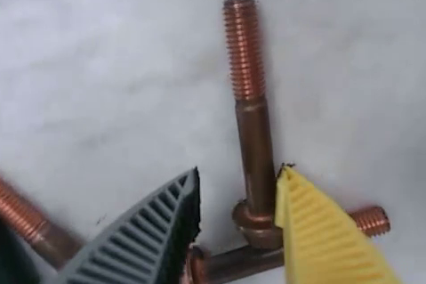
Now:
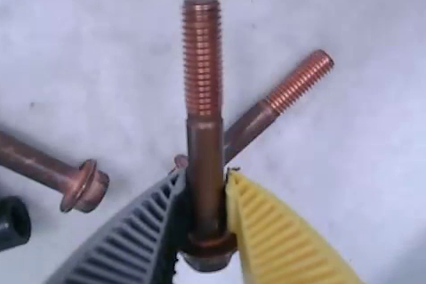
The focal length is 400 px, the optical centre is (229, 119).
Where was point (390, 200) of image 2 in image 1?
out of view
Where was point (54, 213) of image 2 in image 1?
out of view
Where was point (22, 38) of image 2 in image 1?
[106, 161]
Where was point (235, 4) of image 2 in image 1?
[308, 167]
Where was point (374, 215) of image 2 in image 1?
out of view
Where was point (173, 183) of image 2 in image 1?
on the gripper
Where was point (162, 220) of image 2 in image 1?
on the gripper
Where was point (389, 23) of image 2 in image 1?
out of view
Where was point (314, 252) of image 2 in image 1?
on the gripper
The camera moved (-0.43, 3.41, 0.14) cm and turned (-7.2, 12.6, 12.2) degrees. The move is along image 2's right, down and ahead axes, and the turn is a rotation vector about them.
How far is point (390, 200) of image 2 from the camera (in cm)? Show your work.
Match in image 1: out of view, so can't triangulate
Estimated depth ≈ 20.2 cm
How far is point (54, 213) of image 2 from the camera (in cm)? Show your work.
Match in image 1: out of view, so can't triangulate
Estimated depth ≈ 15.9 cm
